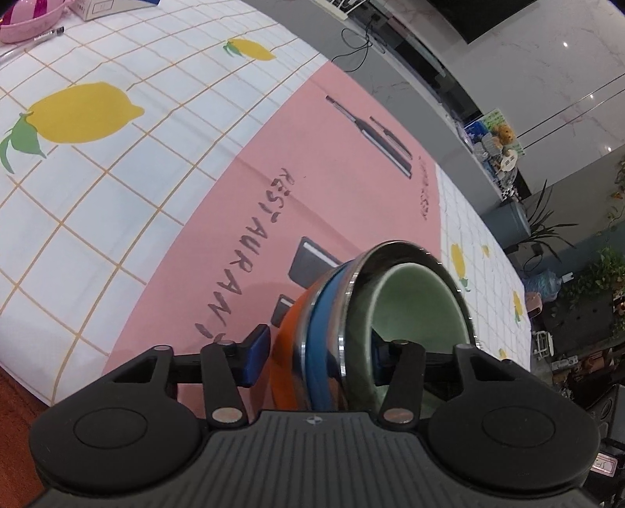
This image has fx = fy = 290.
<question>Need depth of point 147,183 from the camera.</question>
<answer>6.4 inches.</answer>
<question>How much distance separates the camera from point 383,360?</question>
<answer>4.0 inches.</answer>
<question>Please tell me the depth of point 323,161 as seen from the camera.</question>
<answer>11.5 inches.</answer>
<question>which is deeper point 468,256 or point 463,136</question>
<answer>Point 463,136.</answer>
